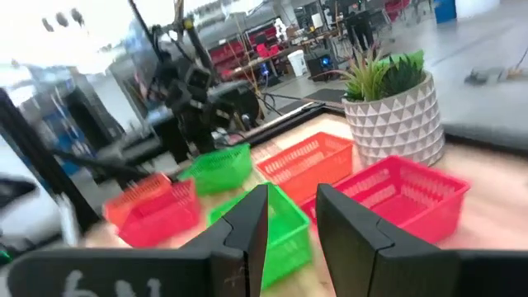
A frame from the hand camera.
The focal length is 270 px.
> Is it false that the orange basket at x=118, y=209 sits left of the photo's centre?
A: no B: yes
A
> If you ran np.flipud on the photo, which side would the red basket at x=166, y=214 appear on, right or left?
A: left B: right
A
